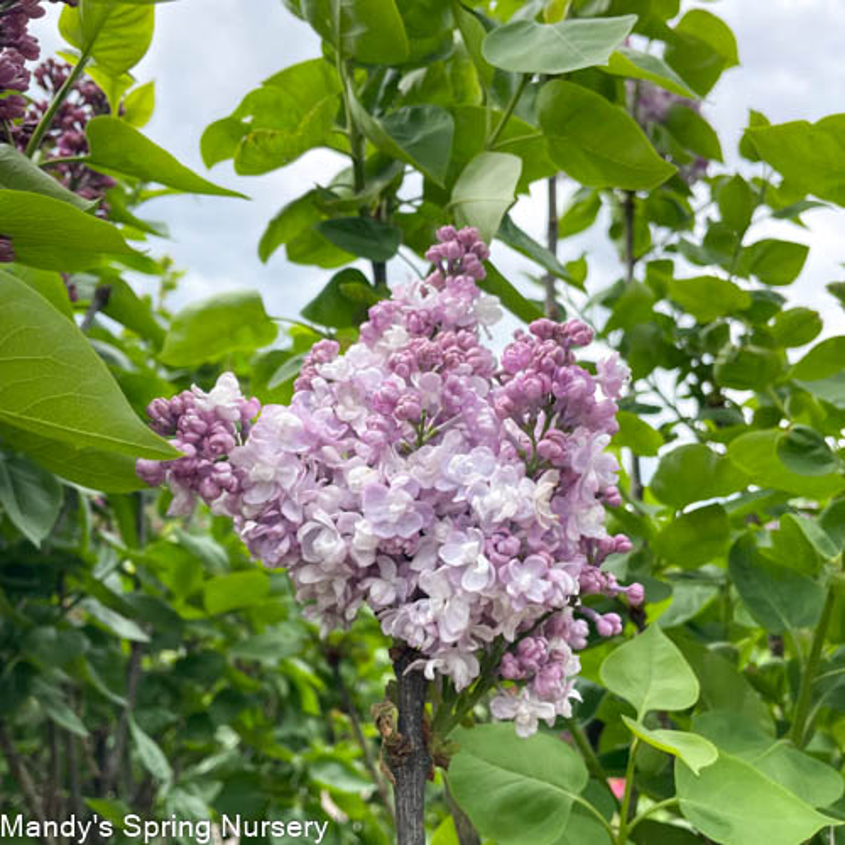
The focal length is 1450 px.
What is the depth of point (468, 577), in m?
0.400
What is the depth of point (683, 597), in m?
0.666
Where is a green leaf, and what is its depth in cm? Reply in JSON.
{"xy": [142, 158], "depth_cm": 50.3}
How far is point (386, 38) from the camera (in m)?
0.552
